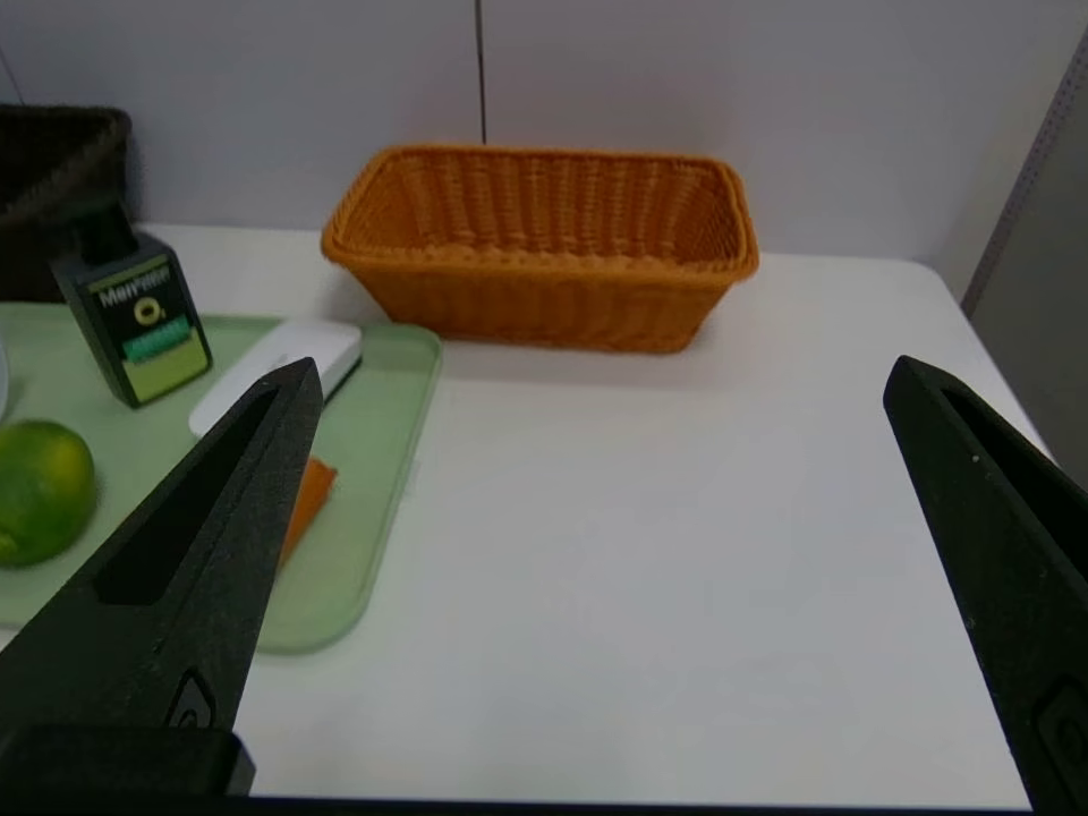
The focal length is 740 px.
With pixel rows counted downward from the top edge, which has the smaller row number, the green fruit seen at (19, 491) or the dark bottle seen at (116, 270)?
the dark bottle
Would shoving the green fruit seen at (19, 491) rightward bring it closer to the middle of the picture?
yes
